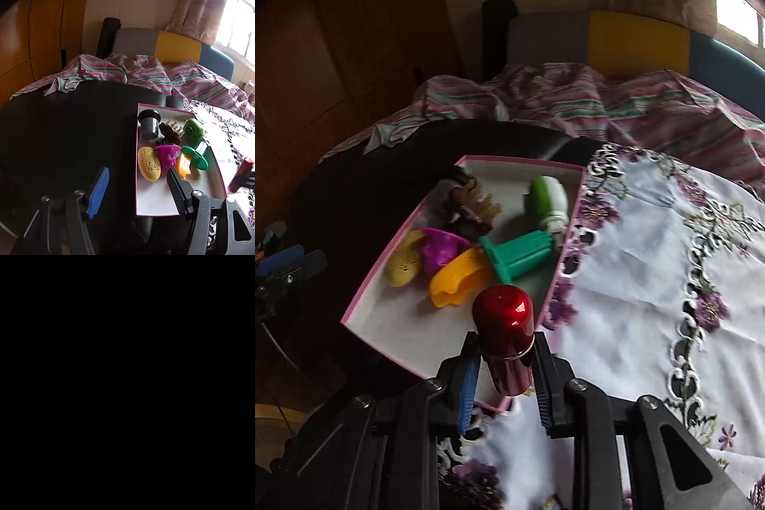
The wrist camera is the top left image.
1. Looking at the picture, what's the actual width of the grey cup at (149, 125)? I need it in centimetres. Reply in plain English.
The width across the grey cup at (149, 125) works out to 4.4 cm.
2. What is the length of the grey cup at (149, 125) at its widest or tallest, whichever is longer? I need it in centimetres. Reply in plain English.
The actual length of the grey cup at (149, 125) is close to 7.5 cm.
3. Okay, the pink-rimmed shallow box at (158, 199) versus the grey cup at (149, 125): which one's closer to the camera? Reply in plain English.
Measured from the camera, the closer of the pink-rimmed shallow box at (158, 199) and the grey cup at (149, 125) is the pink-rimmed shallow box.
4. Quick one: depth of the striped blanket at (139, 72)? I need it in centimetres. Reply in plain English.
The striped blanket at (139, 72) has a depth from the camera of 64.9 cm.
